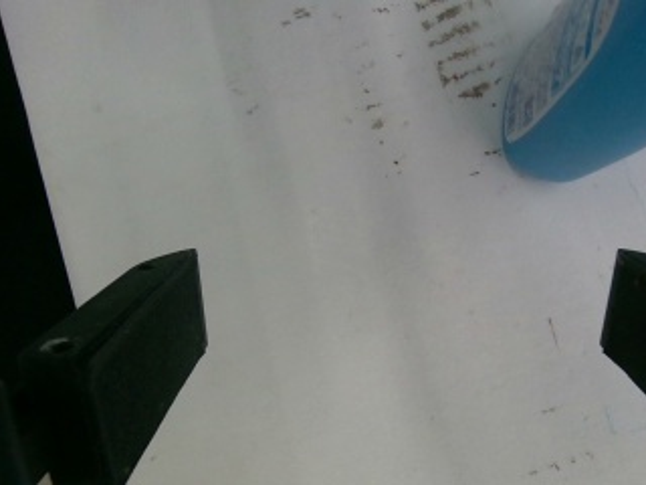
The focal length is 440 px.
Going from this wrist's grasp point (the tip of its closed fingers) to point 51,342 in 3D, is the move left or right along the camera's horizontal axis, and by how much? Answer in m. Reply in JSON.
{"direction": "left", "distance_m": 0.057}

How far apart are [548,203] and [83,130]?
254mm

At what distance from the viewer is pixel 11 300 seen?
1.211 feet

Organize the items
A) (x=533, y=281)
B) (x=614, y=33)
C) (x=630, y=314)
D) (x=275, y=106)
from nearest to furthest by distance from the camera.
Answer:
1. (x=630, y=314)
2. (x=614, y=33)
3. (x=533, y=281)
4. (x=275, y=106)

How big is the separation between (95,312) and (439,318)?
179 mm

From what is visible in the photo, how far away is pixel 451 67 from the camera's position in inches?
8.94

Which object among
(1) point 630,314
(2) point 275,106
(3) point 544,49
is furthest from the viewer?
(2) point 275,106

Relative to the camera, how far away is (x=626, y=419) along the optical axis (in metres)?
0.206

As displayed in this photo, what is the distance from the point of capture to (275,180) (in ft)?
0.779

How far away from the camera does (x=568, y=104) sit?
0.471ft

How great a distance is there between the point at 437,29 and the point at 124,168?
7.31 inches

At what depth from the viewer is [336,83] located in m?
0.236

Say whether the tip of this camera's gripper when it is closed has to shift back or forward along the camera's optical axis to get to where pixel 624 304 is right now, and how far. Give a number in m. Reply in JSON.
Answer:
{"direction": "back", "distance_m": 0.026}

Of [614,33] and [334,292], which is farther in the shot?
[334,292]

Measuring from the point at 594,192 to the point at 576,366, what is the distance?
0.293 feet

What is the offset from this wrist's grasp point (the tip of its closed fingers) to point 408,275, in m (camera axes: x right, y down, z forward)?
(0.026, 0.011, 0.114)

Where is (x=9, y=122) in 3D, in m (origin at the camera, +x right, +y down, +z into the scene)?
(-0.282, -0.109, 0.421)

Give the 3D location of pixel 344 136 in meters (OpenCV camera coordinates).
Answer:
(0.012, -0.056, 0.233)

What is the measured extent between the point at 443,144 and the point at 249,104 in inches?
4.19

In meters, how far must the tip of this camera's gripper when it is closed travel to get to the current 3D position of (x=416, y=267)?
0.118

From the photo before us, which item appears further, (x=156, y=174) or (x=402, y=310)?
(x=156, y=174)

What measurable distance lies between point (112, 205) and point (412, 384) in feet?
0.617

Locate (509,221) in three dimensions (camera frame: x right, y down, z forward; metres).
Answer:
(0.097, -0.011, 0.219)

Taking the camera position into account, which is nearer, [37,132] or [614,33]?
[614,33]

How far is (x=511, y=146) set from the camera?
0.202 metres

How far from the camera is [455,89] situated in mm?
226

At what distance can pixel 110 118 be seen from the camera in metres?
0.253
